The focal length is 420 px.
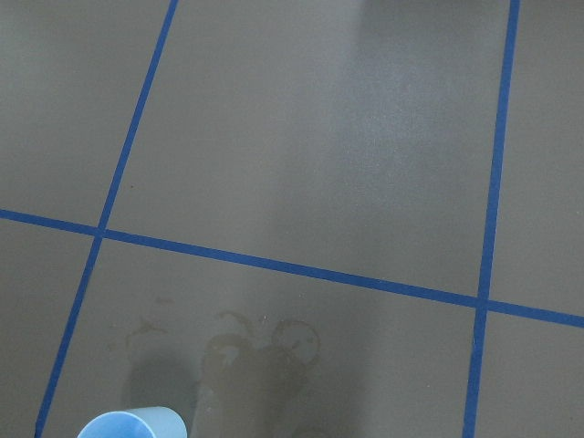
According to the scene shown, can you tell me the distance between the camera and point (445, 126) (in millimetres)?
440

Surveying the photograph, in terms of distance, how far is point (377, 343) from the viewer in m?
0.399

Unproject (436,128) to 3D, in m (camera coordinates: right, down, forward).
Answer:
(0.151, -0.093, 0.441)

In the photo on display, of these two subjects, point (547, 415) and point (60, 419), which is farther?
point (60, 419)

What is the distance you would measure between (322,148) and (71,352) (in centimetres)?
33.8

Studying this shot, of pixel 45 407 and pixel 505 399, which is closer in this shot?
pixel 505 399

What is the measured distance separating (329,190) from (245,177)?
9.3cm

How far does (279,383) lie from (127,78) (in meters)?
0.388

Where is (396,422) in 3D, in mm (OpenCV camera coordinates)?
(94, 185, 381)

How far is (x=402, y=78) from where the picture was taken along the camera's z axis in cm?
45.8

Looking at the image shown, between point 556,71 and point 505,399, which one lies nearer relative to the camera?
point 505,399

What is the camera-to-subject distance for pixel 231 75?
0.487m

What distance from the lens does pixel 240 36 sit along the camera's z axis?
497 millimetres

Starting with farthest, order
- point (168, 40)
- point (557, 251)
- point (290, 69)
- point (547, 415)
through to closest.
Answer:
1. point (168, 40)
2. point (290, 69)
3. point (557, 251)
4. point (547, 415)

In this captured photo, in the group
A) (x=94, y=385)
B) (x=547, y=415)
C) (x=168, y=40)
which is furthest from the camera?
(x=168, y=40)

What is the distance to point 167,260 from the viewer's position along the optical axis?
44.4 centimetres

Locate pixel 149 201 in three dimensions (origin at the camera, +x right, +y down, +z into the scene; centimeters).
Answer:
(-15.7, -1.8, 46.3)

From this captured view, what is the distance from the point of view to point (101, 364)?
16.83 inches

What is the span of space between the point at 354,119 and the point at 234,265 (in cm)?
20.2

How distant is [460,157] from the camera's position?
16.94 inches

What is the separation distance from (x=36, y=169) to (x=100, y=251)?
134 millimetres

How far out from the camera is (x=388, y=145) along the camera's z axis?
443 mm

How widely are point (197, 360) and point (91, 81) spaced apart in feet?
1.161
